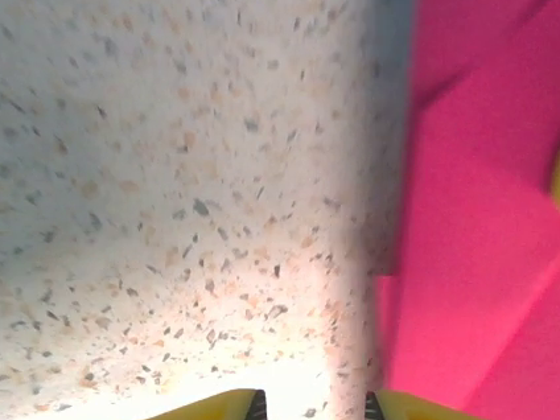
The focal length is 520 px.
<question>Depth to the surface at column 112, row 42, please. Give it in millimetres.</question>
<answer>126</answer>
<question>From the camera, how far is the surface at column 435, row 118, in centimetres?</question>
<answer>12.2</answer>
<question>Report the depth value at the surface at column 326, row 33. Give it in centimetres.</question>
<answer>14.9</answer>
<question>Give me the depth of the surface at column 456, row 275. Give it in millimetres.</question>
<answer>135</answer>
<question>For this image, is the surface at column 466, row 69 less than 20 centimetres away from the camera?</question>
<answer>Yep</answer>
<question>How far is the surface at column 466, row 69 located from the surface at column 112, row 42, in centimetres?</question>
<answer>8.5</answer>
